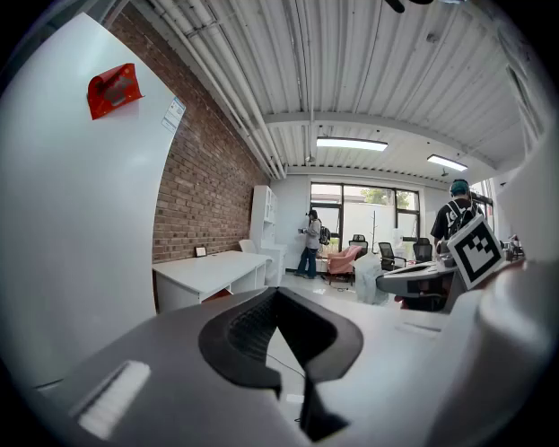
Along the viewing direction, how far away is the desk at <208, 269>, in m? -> Approx. 0.953 m
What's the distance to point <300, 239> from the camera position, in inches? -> Approx. 142.2 in
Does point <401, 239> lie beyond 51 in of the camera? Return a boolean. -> True
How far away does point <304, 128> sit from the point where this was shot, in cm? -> Approx. 217.7 cm
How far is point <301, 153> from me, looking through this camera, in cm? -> Approx. 302.4 cm
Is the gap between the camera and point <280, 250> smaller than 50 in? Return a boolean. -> False
